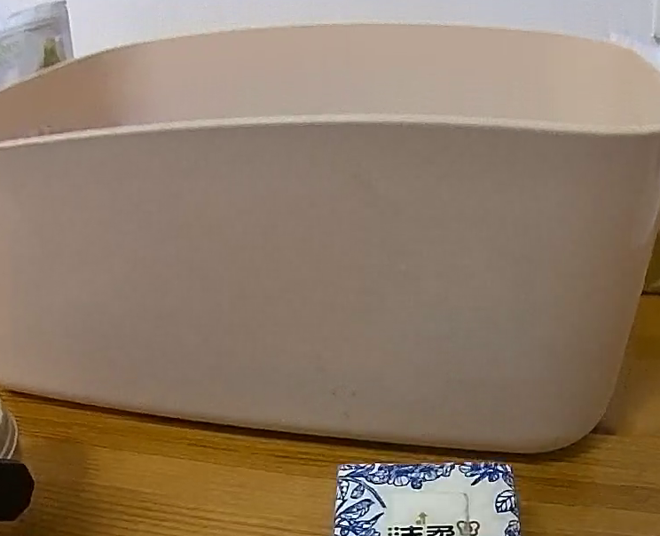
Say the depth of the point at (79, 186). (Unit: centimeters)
The depth is 18.3 cm.
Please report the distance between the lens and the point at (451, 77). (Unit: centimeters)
Depth: 33.7 cm.
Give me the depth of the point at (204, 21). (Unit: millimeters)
Close to 661 mm.
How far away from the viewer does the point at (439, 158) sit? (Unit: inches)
Somewhere near 6.1 in.
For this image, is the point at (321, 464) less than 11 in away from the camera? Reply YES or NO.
YES
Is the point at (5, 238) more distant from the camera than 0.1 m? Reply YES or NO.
YES
